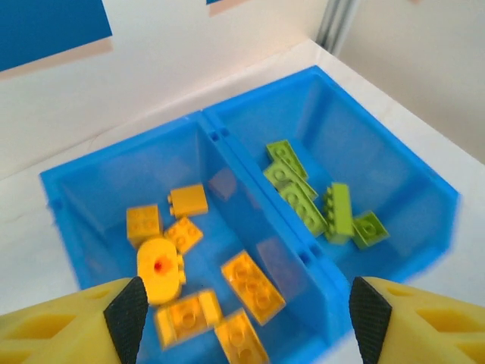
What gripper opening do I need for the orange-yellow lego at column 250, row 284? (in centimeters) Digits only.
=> 3.4
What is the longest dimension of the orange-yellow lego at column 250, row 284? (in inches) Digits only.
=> 2.6
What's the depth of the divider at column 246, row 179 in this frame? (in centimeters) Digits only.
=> 25.7
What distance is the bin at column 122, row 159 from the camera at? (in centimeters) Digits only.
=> 26.8
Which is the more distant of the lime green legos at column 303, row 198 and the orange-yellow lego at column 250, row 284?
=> lime green legos
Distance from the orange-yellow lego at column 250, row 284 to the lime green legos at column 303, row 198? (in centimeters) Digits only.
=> 11.8
